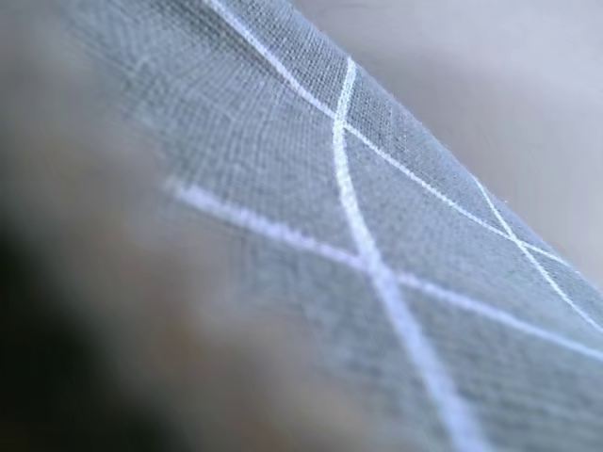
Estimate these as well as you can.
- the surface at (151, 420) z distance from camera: 6 centimetres
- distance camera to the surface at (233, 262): 8 centimetres
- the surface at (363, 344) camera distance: 10 centimetres
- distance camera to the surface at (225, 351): 6 centimetres
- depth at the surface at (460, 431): 9 centimetres
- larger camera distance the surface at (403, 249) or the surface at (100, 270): The surface at (403, 249)
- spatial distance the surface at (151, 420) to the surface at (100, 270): 3 centimetres
